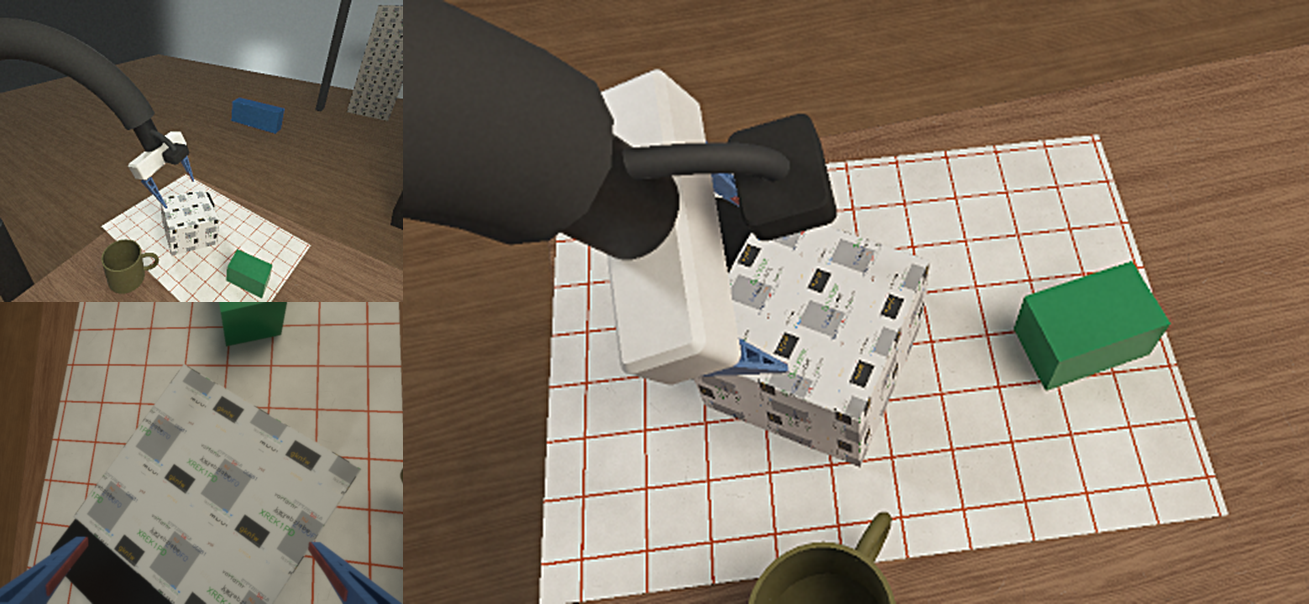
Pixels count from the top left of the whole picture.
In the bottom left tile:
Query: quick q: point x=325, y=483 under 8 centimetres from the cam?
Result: No.
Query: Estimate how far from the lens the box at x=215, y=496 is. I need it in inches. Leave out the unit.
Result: 6.4
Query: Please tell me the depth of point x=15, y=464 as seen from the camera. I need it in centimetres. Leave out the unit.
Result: 127.2
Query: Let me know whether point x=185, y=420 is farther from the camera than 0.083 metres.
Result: Yes.
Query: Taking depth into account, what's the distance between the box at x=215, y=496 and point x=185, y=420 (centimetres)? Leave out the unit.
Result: 5.2
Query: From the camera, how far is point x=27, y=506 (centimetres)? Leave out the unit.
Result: 28.6
